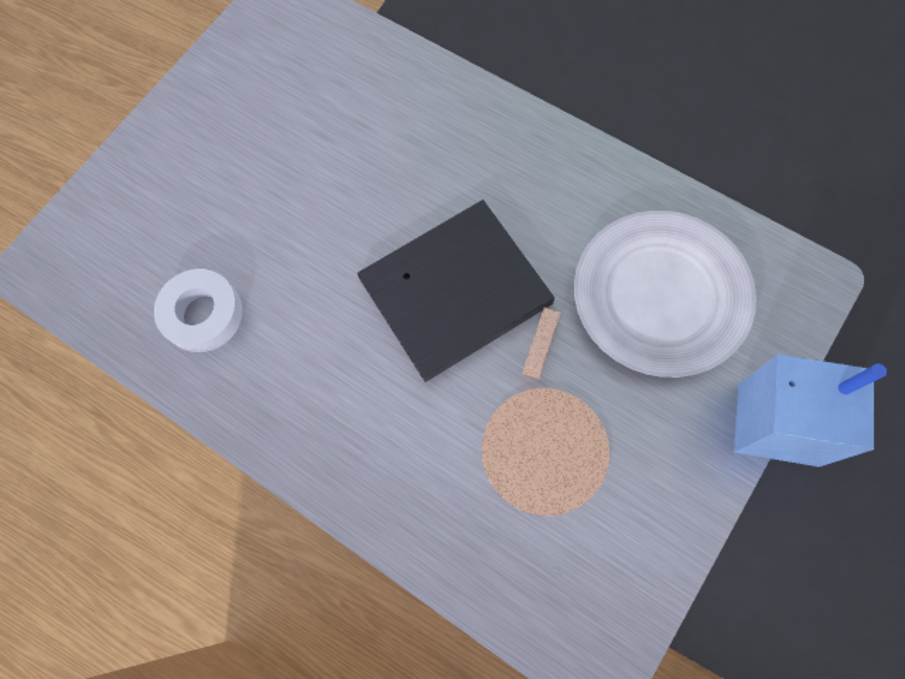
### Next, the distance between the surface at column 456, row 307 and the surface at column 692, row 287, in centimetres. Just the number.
19.1

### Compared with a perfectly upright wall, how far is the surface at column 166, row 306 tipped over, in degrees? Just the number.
90

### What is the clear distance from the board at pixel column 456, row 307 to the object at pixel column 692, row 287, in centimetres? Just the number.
1.5

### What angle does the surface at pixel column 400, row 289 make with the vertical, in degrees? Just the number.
90

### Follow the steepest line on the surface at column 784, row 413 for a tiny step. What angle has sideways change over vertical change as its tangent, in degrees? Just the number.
89

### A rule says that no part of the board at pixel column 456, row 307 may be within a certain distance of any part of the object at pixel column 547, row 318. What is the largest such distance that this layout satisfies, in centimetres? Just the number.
0.4

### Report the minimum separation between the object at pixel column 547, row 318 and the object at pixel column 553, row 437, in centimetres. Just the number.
0.8

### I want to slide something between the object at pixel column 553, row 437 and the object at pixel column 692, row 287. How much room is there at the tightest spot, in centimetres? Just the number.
4.0

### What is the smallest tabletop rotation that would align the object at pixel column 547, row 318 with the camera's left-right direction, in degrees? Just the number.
70

